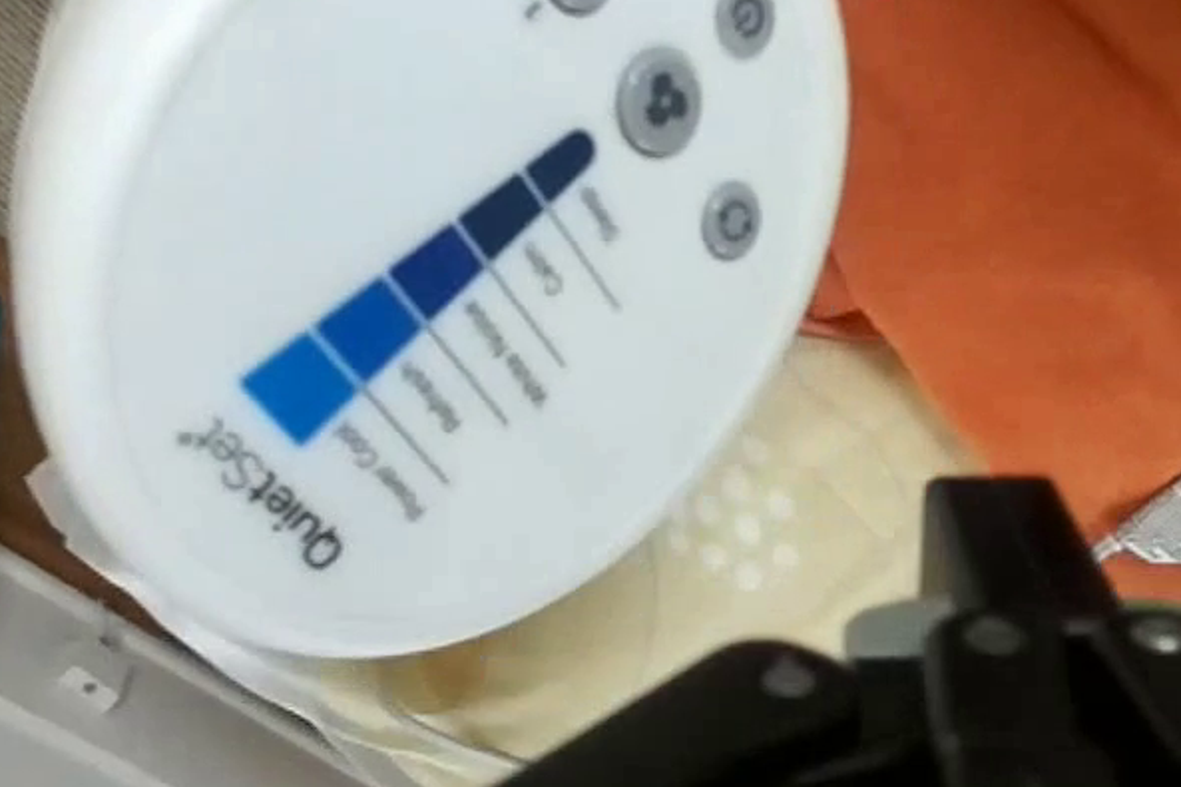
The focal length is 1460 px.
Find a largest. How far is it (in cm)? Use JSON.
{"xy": [658, 100], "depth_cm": 21.7}
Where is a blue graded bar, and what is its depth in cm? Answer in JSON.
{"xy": [419, 287], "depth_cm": 20.1}
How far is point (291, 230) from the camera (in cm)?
18.8
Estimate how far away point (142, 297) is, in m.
0.179
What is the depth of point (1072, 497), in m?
0.627
